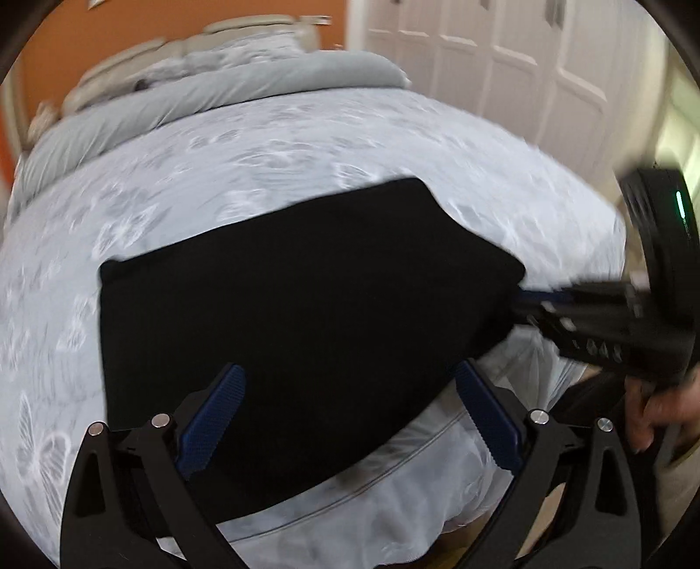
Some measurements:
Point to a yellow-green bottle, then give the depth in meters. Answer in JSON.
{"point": null, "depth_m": null}

